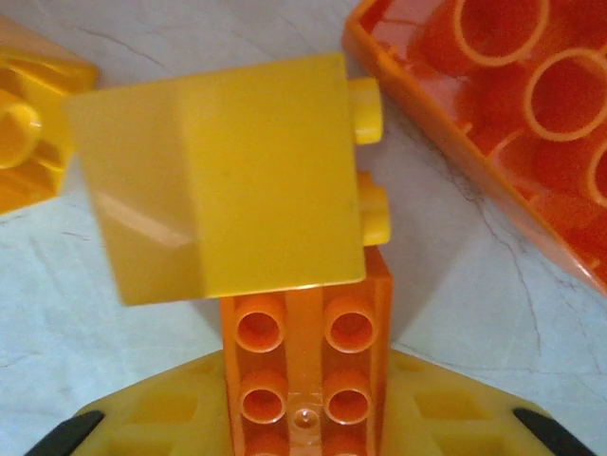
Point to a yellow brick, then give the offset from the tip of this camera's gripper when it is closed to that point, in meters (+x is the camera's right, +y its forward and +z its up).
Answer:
(228,199), offset (-0.011, -0.041, 0.039)

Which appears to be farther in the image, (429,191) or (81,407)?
(81,407)

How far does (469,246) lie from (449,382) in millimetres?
30

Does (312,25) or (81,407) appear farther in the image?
(81,407)

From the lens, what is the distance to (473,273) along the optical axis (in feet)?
0.283

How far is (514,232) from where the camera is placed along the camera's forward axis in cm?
8.3

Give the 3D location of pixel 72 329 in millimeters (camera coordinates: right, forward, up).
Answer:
(-59, 97, -26)

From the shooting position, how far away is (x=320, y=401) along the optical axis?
2.87 inches

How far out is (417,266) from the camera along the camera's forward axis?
87mm

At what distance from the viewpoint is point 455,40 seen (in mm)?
57

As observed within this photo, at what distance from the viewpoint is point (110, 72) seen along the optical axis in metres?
0.077

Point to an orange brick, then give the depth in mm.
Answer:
[303, 370], 71 mm

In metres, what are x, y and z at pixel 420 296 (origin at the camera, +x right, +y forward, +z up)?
(0.029, 0.089, -0.016)

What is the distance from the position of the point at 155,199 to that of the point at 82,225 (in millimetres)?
47

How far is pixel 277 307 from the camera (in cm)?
6.5

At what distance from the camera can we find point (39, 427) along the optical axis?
107mm

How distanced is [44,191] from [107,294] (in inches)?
1.14
